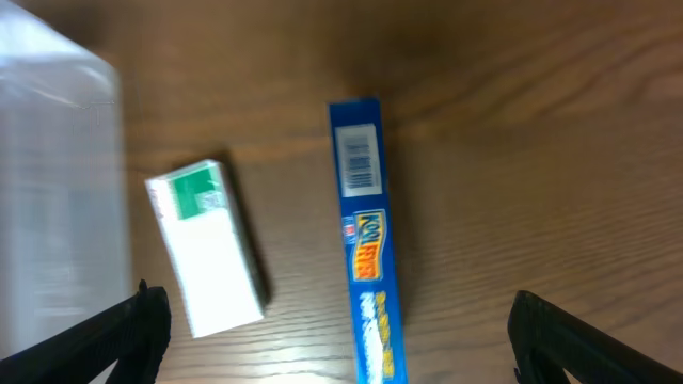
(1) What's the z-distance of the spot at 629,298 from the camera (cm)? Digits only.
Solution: 25.6
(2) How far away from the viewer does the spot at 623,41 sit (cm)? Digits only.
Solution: 25.7
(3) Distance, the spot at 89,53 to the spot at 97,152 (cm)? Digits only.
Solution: 7.9
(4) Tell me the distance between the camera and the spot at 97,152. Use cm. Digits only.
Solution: 28.0
